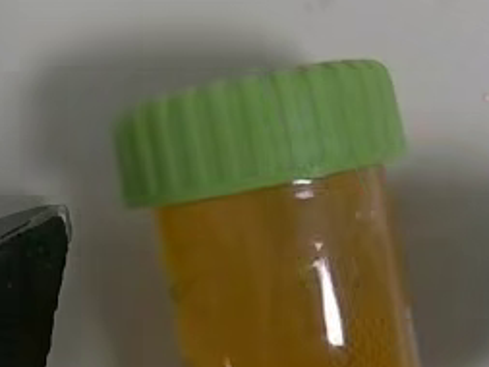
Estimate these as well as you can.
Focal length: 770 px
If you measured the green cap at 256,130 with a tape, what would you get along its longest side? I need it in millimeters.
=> 34 millimeters end to end.
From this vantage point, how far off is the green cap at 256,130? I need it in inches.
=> 3 inches.
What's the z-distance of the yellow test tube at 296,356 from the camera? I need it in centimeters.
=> About 9 centimeters from the camera.
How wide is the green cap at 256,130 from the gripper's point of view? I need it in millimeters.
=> Just about 12 millimeters.
